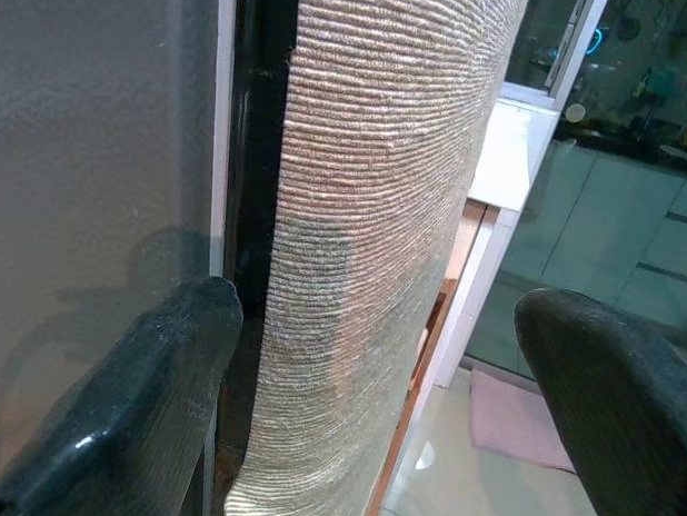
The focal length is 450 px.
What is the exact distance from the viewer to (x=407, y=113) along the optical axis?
0.105 m

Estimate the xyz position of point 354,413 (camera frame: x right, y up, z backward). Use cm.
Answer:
(0.4, -5.9, -17.1)

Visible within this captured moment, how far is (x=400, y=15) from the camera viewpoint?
3.62 inches

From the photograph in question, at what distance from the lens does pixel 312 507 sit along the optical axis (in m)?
0.181

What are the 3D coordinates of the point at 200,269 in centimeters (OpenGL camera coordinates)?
(-3.6, -0.3, -11.6)

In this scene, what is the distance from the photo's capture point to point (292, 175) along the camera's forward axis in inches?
3.81

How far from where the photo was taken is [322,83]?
0.290ft

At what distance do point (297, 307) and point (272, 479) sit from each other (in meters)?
0.072

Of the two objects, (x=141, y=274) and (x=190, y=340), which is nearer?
(x=190, y=340)

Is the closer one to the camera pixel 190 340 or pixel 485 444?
pixel 190 340

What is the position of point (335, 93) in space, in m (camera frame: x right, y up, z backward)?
(-0.002, 0.033, -0.091)

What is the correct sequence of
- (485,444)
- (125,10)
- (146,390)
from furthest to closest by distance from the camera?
(485,444)
(125,10)
(146,390)

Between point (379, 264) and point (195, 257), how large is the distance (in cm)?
5.0

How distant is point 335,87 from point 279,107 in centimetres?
1.4

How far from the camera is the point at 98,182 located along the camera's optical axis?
0.118 m

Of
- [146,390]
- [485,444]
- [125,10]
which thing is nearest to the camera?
[146,390]

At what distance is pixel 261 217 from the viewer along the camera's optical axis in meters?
0.102

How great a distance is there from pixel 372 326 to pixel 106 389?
95 millimetres

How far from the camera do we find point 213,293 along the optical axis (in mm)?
90

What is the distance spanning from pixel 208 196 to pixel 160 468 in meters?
0.061

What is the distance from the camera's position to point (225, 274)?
0.114 meters

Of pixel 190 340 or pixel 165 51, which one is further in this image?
pixel 165 51
